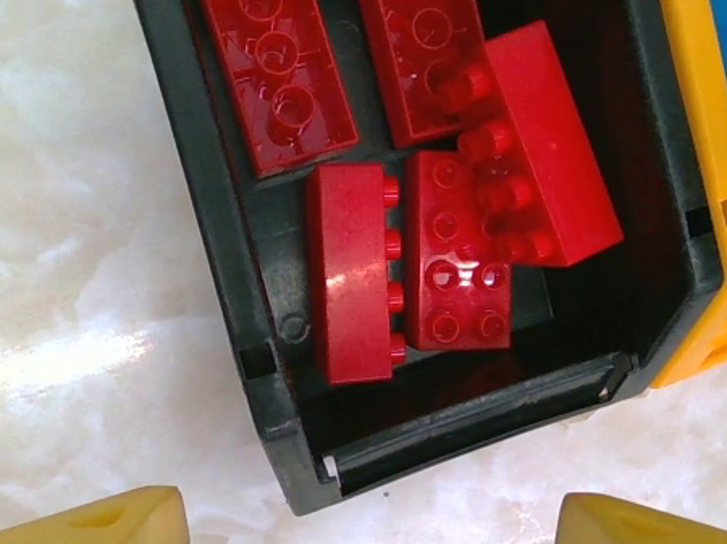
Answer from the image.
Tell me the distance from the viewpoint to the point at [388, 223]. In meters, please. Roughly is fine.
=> About 0.21m.
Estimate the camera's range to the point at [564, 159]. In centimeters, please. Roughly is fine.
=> I'd estimate 17cm.
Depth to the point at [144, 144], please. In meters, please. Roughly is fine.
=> It's roughly 0.21m from the lens.
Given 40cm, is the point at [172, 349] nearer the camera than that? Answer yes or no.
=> Yes.
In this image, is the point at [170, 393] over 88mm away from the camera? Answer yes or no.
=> Yes.
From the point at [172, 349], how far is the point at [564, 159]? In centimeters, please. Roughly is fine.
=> I'd say 13cm.
